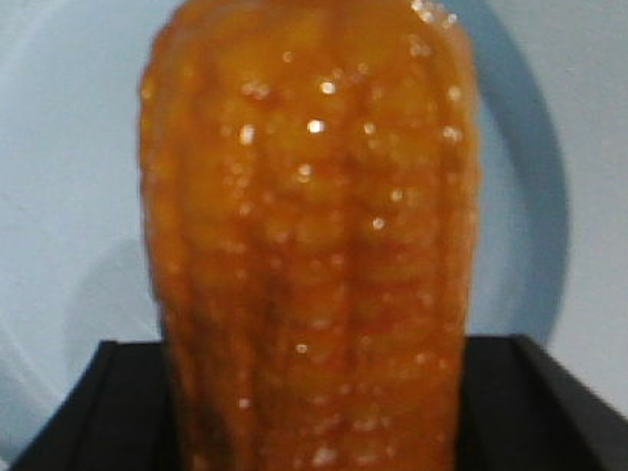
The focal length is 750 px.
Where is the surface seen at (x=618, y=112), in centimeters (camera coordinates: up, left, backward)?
(3.4, -8.4, -20.9)

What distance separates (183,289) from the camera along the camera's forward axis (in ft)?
0.290

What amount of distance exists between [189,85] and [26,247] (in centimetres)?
15.7

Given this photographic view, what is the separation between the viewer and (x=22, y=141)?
0.218m

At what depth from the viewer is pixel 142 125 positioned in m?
0.090

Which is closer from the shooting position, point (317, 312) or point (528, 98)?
point (317, 312)

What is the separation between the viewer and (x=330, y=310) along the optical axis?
0.283 ft

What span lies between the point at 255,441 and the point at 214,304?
0.057 ft

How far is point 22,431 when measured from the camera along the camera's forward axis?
0.221m

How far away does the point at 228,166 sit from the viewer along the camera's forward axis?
0.270 feet

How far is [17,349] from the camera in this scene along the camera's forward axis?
8.87 inches

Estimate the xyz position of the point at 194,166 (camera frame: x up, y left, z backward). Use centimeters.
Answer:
(0.8, 1.3, -8.3)

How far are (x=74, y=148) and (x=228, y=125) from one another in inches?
5.88

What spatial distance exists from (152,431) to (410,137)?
0.046m

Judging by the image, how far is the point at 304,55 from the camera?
0.266ft

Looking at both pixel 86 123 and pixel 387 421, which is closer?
pixel 387 421

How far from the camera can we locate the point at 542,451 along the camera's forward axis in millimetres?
91

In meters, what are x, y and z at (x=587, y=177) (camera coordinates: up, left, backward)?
(0.016, -0.076, -0.212)

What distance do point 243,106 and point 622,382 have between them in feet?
0.576

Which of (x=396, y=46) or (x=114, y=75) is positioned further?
(x=114, y=75)

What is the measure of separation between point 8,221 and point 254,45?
16.3 cm
